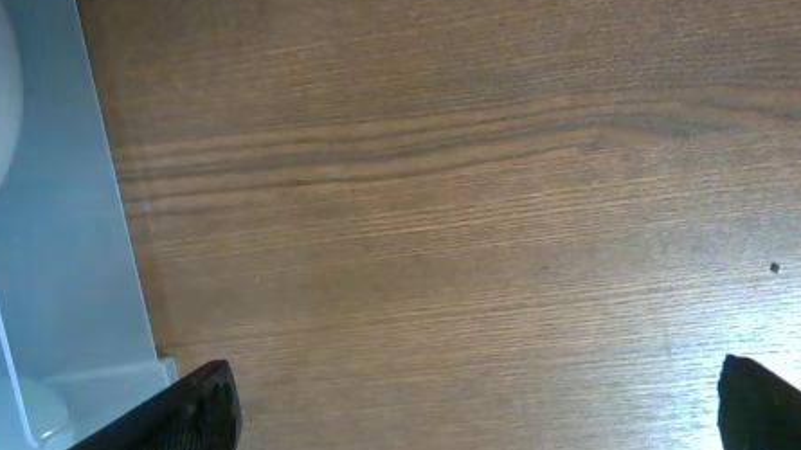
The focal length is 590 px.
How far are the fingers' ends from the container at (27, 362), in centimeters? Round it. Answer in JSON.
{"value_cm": 32}

